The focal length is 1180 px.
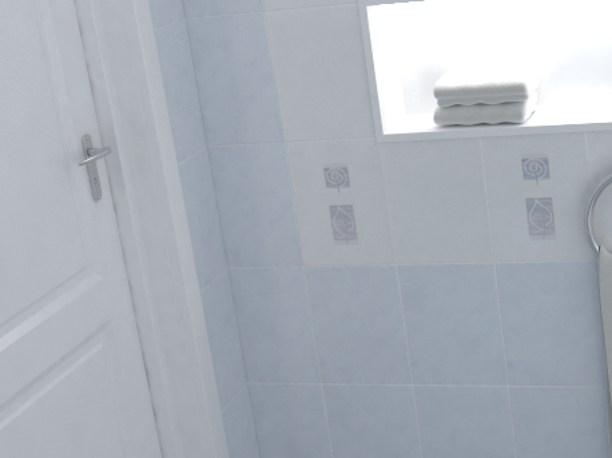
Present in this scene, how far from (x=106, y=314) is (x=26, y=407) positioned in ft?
1.14

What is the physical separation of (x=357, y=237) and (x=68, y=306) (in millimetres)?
744

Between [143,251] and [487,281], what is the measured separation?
84 cm

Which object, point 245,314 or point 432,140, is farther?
point 245,314

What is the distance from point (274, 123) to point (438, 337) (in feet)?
2.25

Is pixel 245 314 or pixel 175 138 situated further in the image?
pixel 245 314

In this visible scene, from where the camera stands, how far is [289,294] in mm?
3136

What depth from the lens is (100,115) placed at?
280cm

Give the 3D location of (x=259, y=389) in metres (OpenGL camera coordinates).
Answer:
(-0.12, -0.43, -3.26)

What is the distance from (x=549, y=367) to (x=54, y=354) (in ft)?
3.91

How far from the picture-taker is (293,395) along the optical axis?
10.6 ft

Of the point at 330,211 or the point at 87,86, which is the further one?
the point at 330,211

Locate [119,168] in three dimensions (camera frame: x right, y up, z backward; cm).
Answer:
(-44, 14, -283)

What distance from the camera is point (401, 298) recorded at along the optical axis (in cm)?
303

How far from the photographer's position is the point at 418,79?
3.02 metres

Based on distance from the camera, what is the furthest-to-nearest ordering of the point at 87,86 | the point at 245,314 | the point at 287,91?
the point at 245,314 → the point at 287,91 → the point at 87,86

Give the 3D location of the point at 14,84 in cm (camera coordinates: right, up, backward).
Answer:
(-61, 30, -252)

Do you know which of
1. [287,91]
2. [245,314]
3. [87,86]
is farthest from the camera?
[245,314]

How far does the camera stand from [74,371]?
8.90ft

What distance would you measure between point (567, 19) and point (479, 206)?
51 cm

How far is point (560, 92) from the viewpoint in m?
2.90

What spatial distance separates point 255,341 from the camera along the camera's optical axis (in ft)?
10.6

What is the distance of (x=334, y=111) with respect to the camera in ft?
9.58
